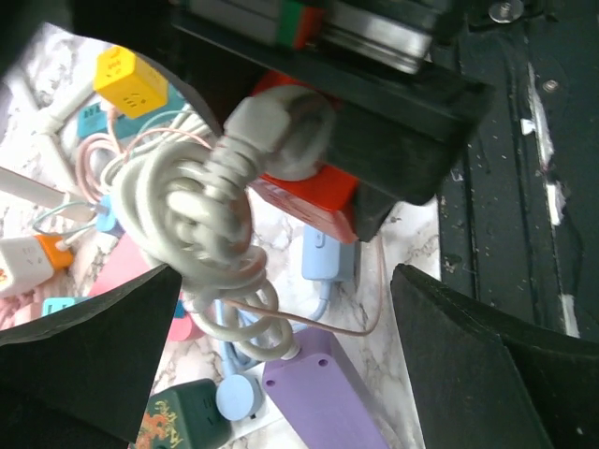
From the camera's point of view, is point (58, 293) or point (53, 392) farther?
point (58, 293)

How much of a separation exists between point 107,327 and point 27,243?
0.440 m

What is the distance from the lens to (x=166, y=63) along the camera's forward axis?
0.108 metres

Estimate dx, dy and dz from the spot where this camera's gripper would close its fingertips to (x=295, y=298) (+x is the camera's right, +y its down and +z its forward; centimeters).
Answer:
(0.0, 5.1, 21.7)

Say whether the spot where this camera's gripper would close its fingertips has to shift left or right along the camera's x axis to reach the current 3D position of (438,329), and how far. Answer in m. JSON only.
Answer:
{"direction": "right", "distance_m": 0.044}

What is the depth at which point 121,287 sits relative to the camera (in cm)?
11.5

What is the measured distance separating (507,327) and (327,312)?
27.6 centimetres

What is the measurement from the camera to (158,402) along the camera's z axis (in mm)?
283

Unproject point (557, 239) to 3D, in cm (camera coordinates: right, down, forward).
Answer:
(21.2, 0.9, 30.1)

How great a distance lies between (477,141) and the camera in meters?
0.349

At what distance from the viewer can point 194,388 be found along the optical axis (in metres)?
0.301

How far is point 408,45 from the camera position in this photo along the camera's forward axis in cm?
6.0

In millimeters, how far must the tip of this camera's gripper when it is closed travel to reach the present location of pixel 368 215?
41

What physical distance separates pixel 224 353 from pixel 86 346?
259mm

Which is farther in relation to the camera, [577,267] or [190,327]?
[190,327]

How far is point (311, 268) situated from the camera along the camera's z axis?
338mm

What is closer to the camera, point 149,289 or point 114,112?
point 149,289

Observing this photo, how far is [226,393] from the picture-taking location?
0.310 meters

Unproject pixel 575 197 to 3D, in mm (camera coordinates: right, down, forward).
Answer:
(230, -26, 305)

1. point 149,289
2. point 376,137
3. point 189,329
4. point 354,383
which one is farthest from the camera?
point 189,329

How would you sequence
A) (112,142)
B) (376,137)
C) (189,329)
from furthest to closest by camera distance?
(112,142) > (189,329) > (376,137)

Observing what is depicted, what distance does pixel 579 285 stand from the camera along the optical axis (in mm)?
287

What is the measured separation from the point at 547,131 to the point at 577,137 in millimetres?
24

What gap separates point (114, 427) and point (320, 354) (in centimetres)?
13.6

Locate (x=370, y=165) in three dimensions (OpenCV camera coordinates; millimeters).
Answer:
(12, -12, 66)

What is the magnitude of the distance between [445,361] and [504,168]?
0.295 meters

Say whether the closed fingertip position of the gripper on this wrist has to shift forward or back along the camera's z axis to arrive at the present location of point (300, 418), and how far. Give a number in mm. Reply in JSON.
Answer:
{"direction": "forward", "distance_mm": 87}
